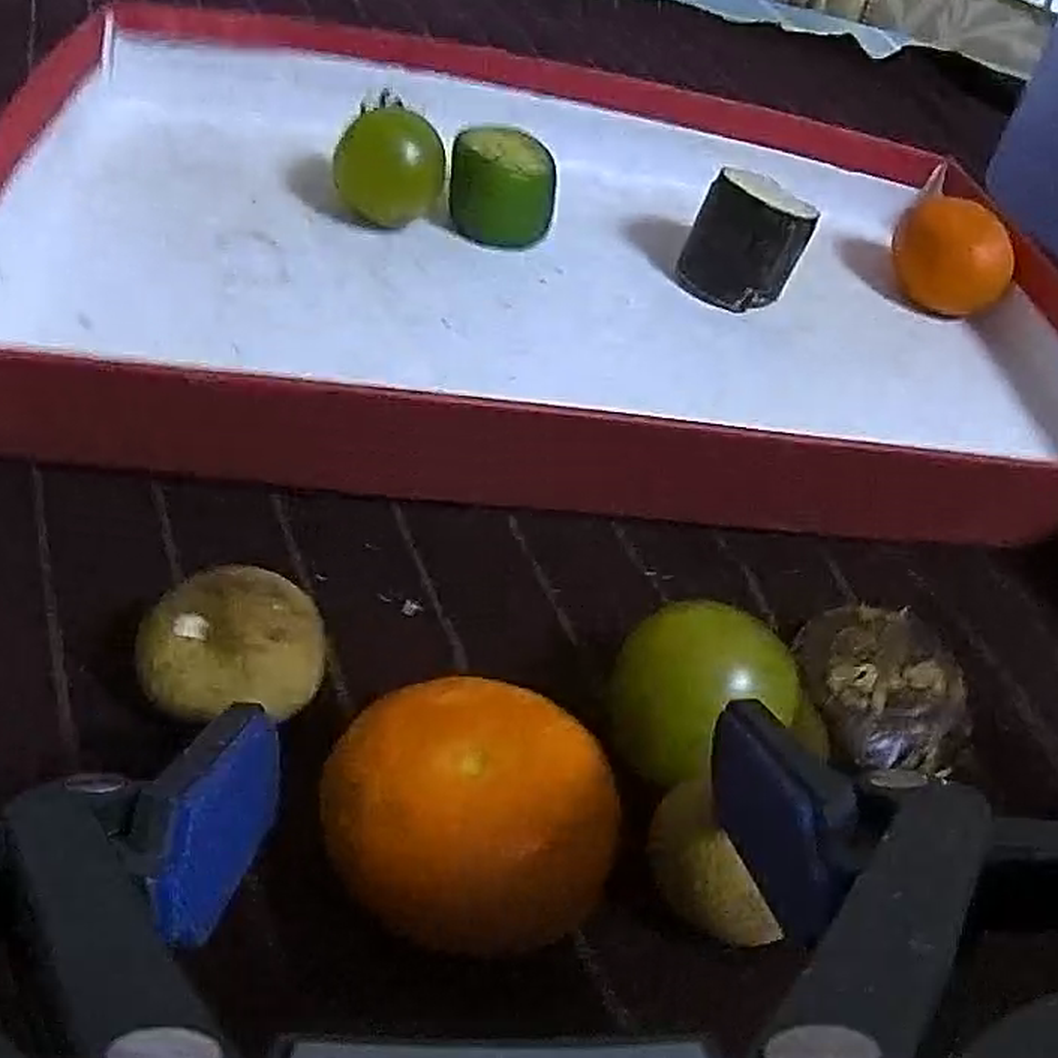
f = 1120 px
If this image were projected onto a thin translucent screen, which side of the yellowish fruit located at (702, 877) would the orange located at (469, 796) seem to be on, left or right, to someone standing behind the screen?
Right
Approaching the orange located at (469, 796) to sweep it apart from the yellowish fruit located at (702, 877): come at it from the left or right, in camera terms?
Right
